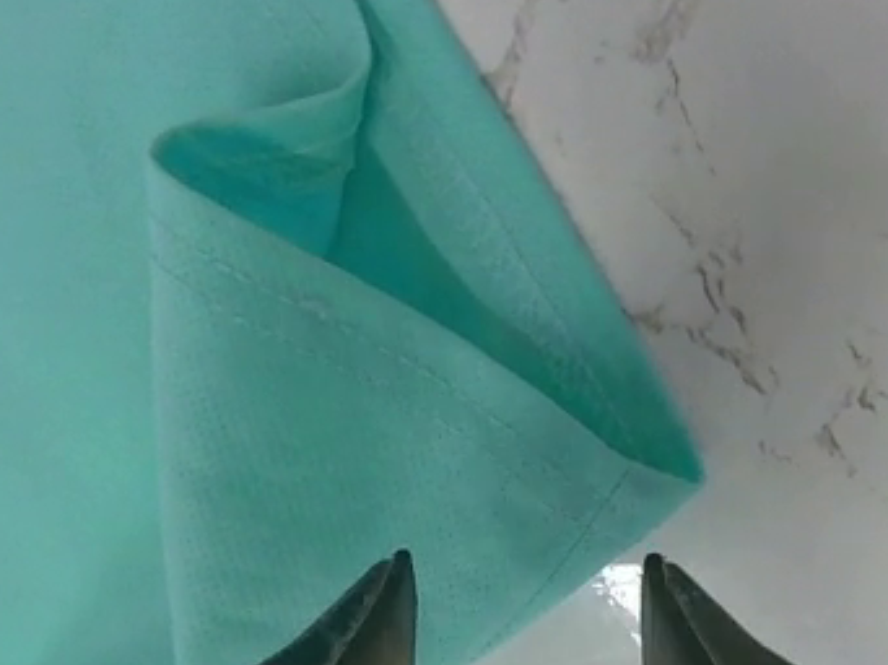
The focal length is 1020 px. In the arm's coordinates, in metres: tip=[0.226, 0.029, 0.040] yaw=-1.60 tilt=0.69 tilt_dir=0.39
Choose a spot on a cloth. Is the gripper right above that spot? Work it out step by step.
Cloth: pixel (66, 424)
Spot straight below the gripper: (574, 529)
Error right in the picture: about -0.108 m
Error up in the picture: about 0.010 m
Picture right, in the arm's axes = (cos(yaw), sin(yaw)) = (cos(-1.60), sin(-1.60)) = (-0.029, -1.000)
Picture up, in the arm's axes = (-sin(yaw), cos(yaw)) = (1.000, -0.029)
Move = error right * picture right + error up * picture up = -0.108 * (-0.029, -1.000) + 0.010 * (1.000, -0.029) = (0.013, 0.108) m
Goal = tip + move = (0.226, 0.029) + (0.013, 0.108) = (0.239, 0.137) m
Length of the move = sqrt(0.013^2 + 0.108^2) = 0.109 m
Lined up (within 0.02 m)? 0.109 >= 0.02, so no
